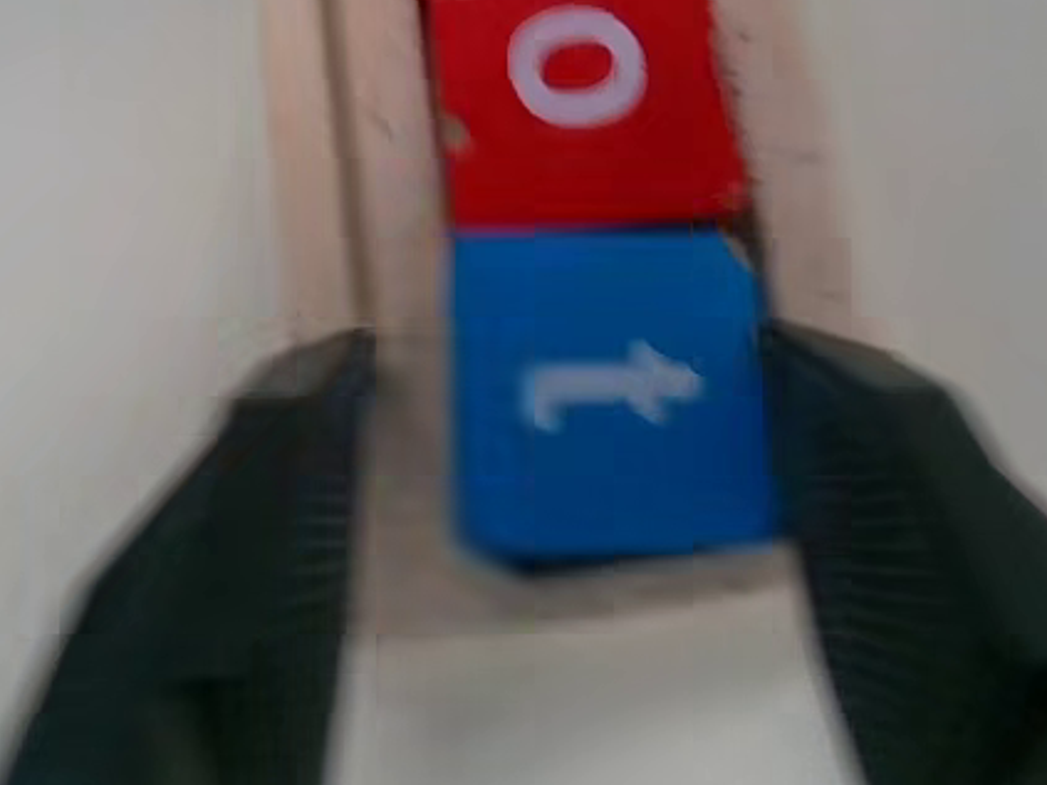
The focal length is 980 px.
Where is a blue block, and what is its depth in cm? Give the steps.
Position in the image: (610, 365)
Edge pixels: (610, 235), (617, 555)
Apparent span = √((617 − 610)² + (555 − 235)²) = 320 px
Actual span ≈ 3.2 cm
Distance from the camera = focal length × actual span ÷ apparent span = 980 × 3.2 ÷ 320 = 9.8 cm
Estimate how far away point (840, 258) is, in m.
0.109
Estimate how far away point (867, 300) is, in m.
0.117
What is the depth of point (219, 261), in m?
0.117
